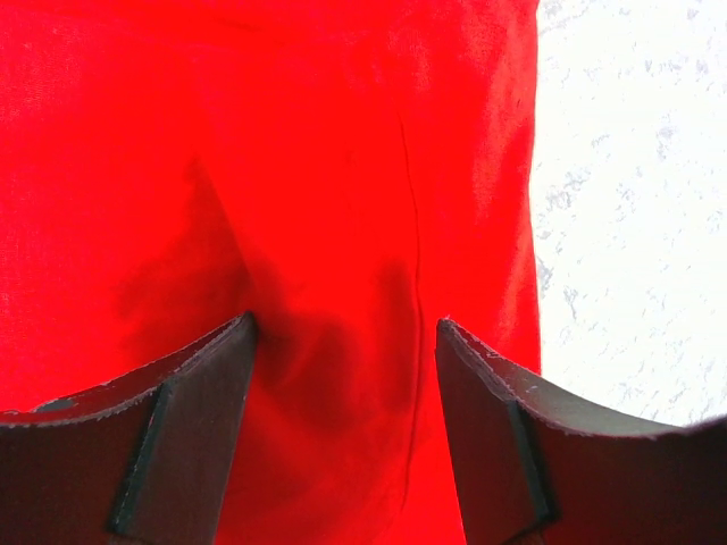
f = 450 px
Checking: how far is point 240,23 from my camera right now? 0.147 meters
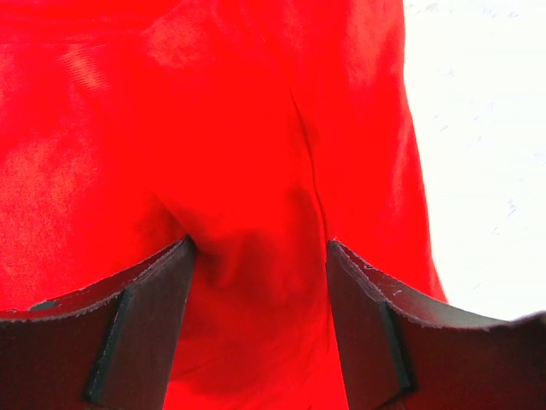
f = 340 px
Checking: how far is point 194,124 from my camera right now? 0.143 meters
